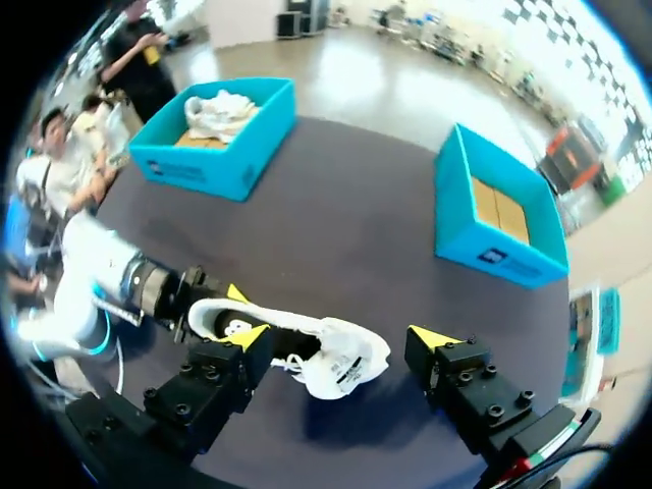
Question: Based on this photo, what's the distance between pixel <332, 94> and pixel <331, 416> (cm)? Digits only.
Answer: 98.8

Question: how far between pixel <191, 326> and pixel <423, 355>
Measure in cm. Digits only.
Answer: 25.7

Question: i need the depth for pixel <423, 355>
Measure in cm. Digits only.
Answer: 9.5

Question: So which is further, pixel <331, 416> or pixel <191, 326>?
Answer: pixel <331, 416>

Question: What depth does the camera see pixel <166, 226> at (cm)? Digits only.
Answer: 36.6

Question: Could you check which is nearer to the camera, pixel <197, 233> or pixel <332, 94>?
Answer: pixel <197, 233>

